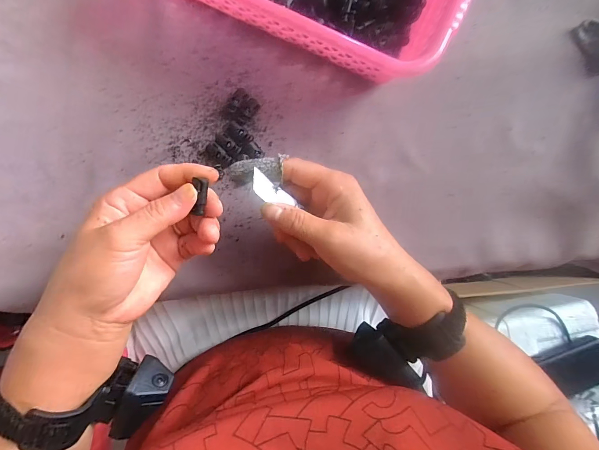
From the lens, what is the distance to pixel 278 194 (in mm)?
252

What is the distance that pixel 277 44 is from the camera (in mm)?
331

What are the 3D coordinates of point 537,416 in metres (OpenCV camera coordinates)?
(0.195, 0.157, 0.255)

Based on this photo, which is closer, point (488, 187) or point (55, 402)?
point (55, 402)

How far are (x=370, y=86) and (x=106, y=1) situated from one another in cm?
29.2

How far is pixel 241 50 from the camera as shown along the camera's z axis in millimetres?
334

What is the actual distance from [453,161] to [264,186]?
214 mm

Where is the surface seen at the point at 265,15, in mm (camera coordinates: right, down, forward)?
(-33, -203, 305)

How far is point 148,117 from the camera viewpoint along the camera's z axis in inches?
12.82

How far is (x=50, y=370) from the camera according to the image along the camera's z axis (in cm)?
20.1

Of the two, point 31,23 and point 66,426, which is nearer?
point 66,426

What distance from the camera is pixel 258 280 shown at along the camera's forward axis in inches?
12.50

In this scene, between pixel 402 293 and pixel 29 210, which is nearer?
pixel 402 293

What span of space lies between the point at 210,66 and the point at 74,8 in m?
0.155

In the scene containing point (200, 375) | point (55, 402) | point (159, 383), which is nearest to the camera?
point (55, 402)

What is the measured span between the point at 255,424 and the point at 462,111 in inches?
13.76

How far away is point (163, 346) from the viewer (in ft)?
1.276

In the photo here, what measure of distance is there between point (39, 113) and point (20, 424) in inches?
11.31

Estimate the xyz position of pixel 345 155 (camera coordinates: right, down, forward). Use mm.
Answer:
(48, -72, 324)

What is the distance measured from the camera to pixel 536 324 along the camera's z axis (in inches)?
21.19

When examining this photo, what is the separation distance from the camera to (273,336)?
31.5cm

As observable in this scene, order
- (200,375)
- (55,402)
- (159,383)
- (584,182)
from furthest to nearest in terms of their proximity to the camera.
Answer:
(584,182) → (200,375) → (159,383) → (55,402)

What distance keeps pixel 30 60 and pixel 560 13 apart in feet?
1.881
